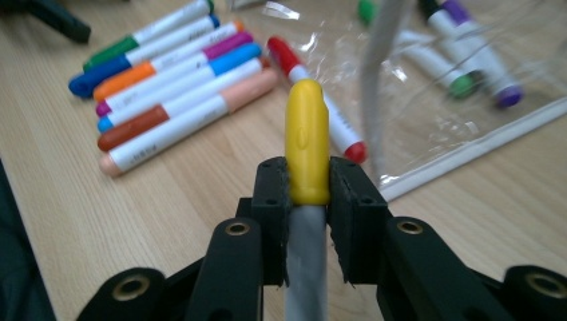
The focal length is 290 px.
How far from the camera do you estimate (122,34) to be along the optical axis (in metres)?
0.274

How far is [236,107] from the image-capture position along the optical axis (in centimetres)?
20.9

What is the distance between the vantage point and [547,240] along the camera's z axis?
0.161m

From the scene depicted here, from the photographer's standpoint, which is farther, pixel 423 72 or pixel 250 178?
pixel 423 72

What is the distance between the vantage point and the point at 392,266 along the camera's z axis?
69 millimetres

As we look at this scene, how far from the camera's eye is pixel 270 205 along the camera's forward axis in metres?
0.073

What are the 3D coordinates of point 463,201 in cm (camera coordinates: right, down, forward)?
(10.9, 2.5, 17.4)

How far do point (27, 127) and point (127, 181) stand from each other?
9.7 cm

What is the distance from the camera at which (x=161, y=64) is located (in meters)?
0.226

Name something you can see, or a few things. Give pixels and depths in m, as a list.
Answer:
- yellow-capped marker [305,138]: 0.106 m

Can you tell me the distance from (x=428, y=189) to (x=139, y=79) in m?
0.217

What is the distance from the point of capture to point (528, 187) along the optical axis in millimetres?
179

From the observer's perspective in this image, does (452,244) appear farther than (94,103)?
No

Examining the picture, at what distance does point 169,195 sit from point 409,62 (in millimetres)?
216

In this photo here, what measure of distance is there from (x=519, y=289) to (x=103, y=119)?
22.2cm

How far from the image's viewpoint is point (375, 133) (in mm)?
127

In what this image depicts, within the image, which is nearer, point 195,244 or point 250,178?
point 195,244

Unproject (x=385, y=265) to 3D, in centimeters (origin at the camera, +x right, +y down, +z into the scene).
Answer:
(2.5, 2.6, 7.1)
